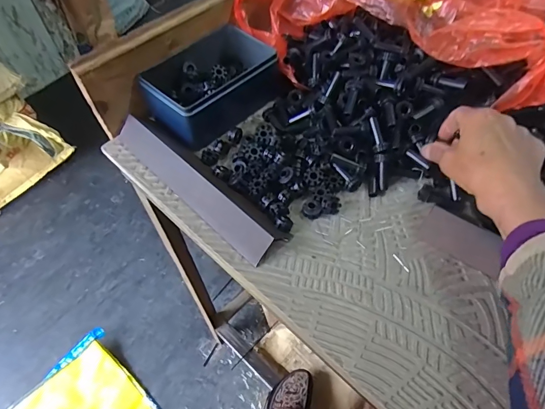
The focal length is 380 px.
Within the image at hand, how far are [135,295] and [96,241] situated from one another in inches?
11.61

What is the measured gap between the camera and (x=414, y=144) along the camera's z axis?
0.413 meters

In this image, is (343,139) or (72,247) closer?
(343,139)

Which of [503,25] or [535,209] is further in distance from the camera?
[503,25]

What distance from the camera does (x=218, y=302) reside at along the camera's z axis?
1.206 meters

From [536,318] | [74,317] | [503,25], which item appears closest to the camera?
[536,318]

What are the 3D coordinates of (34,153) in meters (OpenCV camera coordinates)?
(-0.922, -0.196, 1.492)

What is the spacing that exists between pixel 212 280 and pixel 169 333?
0.666ft

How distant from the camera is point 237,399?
1.029 meters

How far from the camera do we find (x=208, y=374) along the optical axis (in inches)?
42.13

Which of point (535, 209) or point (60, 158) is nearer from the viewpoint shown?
point (535, 209)

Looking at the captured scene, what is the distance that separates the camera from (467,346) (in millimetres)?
313

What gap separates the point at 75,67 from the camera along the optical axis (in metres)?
0.398

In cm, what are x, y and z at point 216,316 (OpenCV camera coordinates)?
(-14.8, 29.8, 100.8)

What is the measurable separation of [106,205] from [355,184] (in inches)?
51.66

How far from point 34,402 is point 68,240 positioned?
1.810 ft

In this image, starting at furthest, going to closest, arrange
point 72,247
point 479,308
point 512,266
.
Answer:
point 72,247, point 479,308, point 512,266

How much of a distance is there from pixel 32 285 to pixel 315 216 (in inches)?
49.72

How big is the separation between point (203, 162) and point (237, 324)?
836 millimetres

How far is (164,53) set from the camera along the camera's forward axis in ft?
1.495

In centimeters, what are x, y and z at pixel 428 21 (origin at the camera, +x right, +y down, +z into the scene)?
(17.3, -20.3, 43.2)

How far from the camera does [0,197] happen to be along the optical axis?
4.782 ft

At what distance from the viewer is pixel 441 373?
0.301 metres
